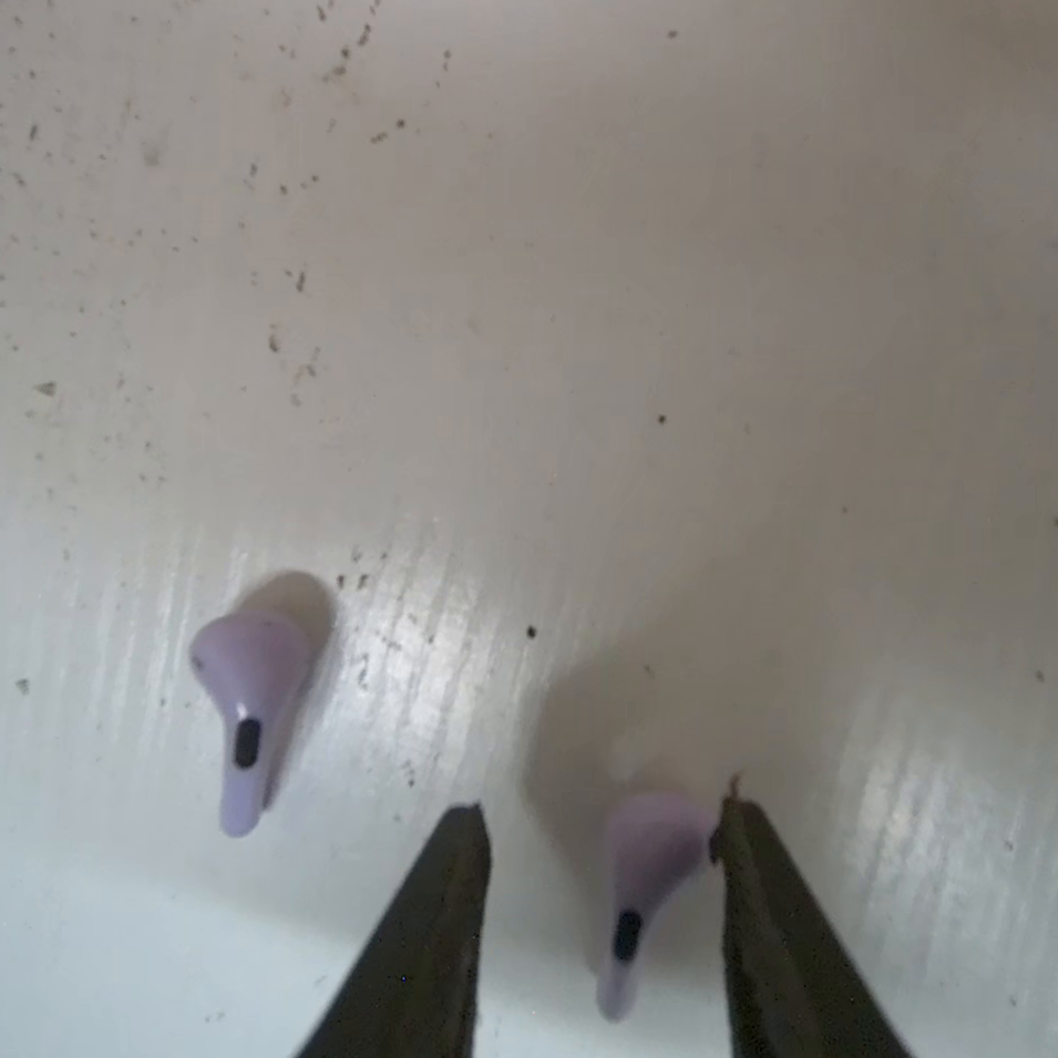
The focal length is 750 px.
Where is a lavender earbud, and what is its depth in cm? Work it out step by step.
Pixel: (658, 827)
Endpoints: (615, 1020), (668, 792)
Span in pixels = sqrt((668 - 615)**2 + (1020 - 792)**2) = 234 px
Physical span ~ 3.4 cm
Distance from the camera = focal length * physical span / span in pixels = 750 * 3.4 / 234 = 10.9 cm
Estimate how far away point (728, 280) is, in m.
0.104
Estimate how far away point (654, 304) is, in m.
0.105
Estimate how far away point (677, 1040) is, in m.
0.111
